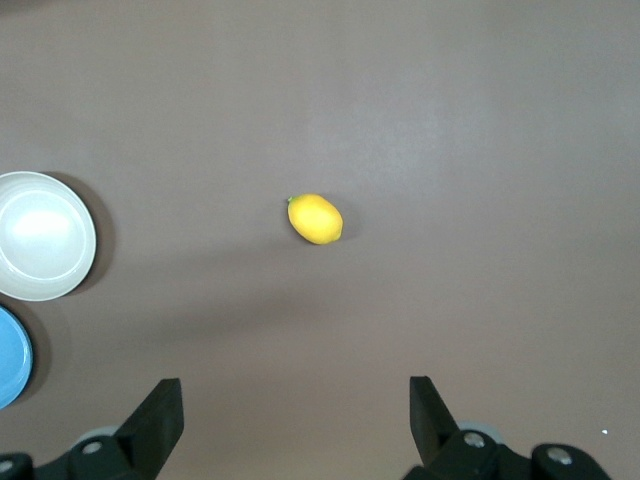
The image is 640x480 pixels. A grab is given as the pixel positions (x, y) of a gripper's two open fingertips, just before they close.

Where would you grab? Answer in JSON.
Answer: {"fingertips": [[322, 191], [322, 247]]}

